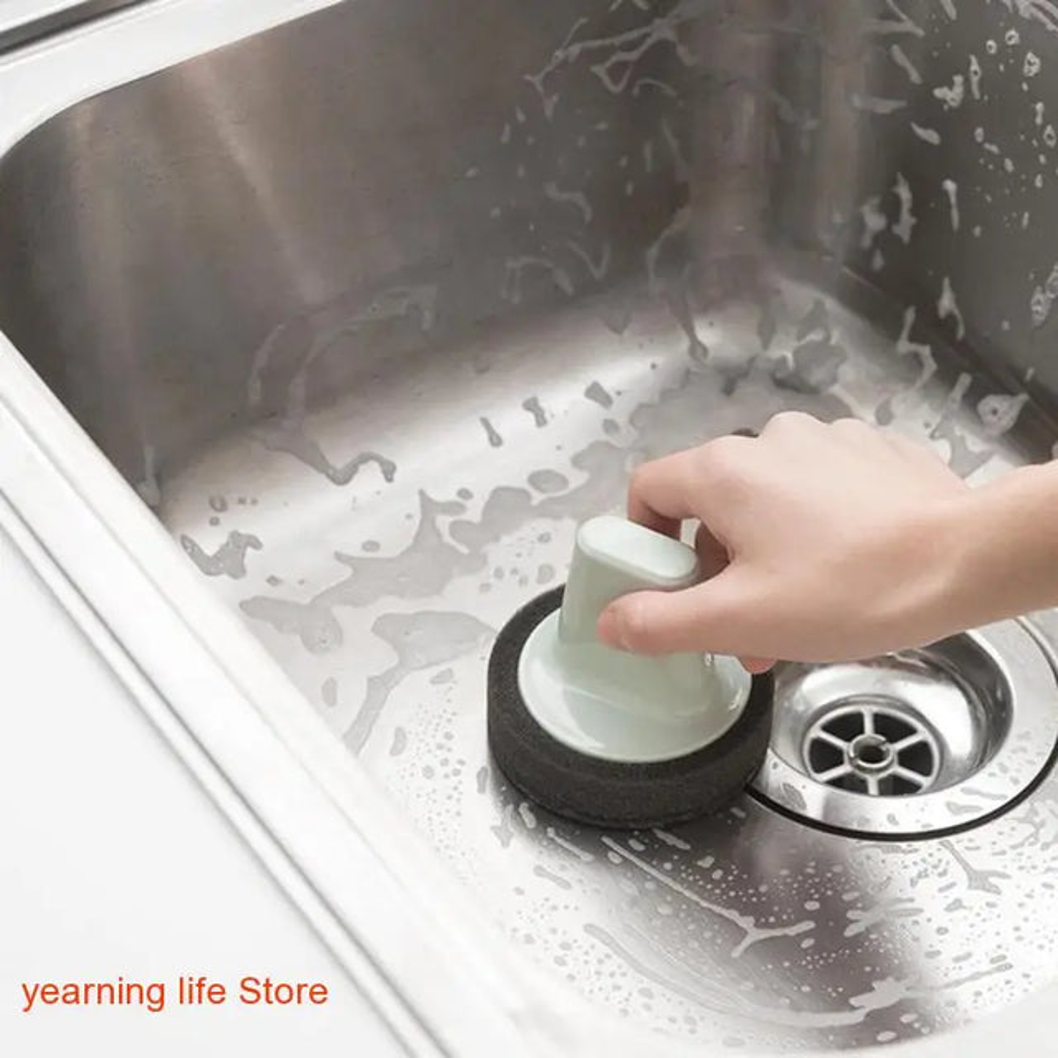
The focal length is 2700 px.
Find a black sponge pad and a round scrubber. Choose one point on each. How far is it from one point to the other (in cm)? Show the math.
Black sponge pad: at (614, 777), depth ≈ 91.1 cm
Round scrubber: at (620, 698), depth ≈ 91.2 cm
Offset in the image plane ≈ 2.7 cm
Depth offset = 91.2 − 91.1 = 0.1 cm
Distance = √(offset in the image plane² + depth offset²) = √(2.7² + 0.1²) = 2.7 cm
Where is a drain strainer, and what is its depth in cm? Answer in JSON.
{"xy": [872, 749], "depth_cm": 99.4}
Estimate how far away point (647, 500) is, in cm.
88.1
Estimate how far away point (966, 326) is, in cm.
106.9
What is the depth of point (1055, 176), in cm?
100.8
